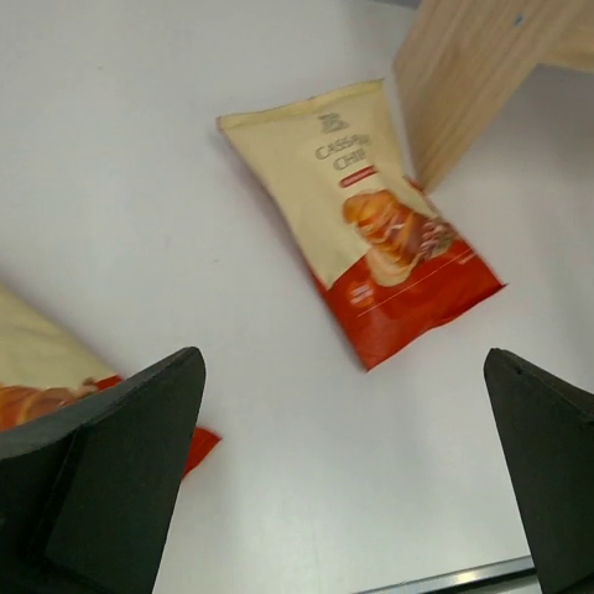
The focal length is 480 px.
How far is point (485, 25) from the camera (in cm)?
42.7
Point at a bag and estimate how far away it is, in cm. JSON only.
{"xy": [395, 272], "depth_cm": 46.4}
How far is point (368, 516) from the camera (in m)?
0.414
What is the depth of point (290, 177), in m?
0.453
